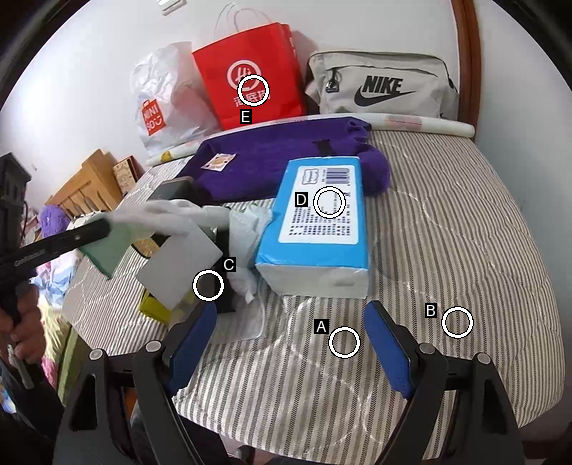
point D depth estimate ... 19 cm
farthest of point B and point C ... Point C
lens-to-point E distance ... 43 cm
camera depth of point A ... 17 cm
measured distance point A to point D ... 12 cm
